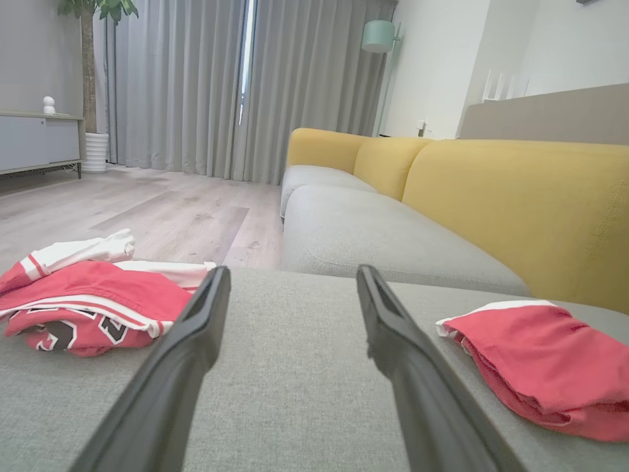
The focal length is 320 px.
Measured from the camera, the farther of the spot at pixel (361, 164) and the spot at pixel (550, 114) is the spot at pixel (361, 164).
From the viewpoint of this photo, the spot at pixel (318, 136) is two hundred ninety-one centimetres away.
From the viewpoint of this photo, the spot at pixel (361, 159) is two hundred seventy-three centimetres away.
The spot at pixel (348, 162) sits two hundred ninety-five centimetres from the camera.
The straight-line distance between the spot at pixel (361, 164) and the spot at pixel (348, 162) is twenty-seven centimetres.
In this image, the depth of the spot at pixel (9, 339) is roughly twenty-six centimetres.
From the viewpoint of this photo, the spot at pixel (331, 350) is thirty-one centimetres away.
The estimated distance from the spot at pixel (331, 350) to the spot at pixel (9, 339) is thirty centimetres.
